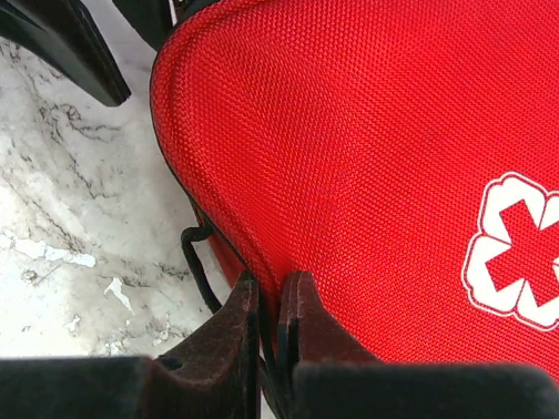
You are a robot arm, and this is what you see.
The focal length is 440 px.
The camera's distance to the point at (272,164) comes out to 14 cm.
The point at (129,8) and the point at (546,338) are 20 cm apart.
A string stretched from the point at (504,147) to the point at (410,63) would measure 5 cm.
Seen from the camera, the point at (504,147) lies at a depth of 16 cm.
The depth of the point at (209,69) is 13 cm.
